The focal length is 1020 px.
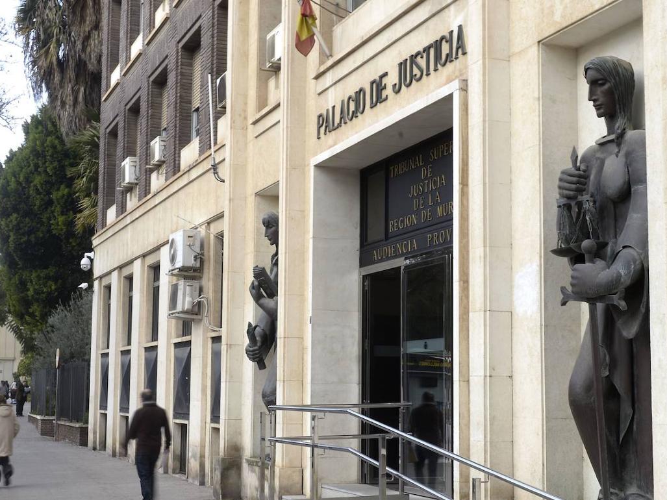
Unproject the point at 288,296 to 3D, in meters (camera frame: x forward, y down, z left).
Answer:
(12.54, 0.57, 0.56)

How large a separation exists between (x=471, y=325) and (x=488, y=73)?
215cm

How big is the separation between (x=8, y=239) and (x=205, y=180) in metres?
25.9

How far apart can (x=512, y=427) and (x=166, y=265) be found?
11.6 meters

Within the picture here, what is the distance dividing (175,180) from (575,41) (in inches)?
467

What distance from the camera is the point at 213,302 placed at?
16691 millimetres

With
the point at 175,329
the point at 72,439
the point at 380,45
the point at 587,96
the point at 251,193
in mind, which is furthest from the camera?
the point at 72,439

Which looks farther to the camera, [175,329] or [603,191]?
[175,329]

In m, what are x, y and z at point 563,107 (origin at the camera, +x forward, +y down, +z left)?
(8.33, -1.17, -1.88)

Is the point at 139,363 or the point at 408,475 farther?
the point at 139,363

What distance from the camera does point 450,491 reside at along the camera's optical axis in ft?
34.0

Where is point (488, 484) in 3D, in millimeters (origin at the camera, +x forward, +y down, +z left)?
(8305, 1913, -1263)

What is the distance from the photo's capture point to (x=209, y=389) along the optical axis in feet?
53.7

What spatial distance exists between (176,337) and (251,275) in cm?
489

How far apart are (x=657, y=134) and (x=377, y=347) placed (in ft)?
21.4

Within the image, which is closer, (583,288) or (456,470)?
(583,288)

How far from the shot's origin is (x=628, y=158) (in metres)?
7.13

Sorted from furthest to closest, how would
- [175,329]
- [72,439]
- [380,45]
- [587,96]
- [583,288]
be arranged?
[72,439]
[175,329]
[380,45]
[587,96]
[583,288]

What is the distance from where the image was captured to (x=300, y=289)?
12.6 meters

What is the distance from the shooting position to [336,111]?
11.9m

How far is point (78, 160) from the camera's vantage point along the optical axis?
40.8m

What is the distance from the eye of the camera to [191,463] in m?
17.0

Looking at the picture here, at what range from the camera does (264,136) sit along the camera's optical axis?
14.3 metres
